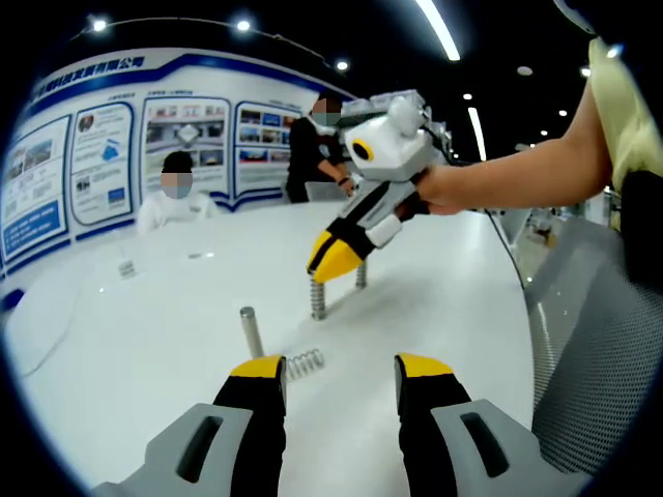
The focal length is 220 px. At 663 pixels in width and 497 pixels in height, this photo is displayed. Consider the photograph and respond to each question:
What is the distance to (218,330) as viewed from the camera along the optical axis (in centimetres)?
20.7

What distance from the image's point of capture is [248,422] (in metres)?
0.050

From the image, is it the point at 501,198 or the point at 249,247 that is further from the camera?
the point at 249,247

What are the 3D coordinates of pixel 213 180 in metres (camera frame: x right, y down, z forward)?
(-1.239, -0.746, 1.895)

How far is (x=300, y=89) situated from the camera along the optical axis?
2.290 meters

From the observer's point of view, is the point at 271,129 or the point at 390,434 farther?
the point at 271,129

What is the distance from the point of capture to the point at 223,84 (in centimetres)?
155.7

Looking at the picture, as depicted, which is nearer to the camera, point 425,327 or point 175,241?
point 425,327

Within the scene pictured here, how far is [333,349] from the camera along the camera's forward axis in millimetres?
195

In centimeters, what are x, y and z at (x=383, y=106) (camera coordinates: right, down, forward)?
(54.8, -169.9, 206.4)

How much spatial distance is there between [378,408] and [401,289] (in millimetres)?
199

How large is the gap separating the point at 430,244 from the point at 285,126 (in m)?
2.524

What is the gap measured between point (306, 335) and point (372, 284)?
0.147m

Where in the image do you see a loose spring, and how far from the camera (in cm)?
(305,361), 17.4 cm

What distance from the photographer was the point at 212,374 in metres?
0.150

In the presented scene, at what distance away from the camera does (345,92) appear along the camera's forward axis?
2.882m

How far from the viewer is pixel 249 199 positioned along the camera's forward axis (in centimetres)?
226.8

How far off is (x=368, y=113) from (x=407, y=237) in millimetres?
2310
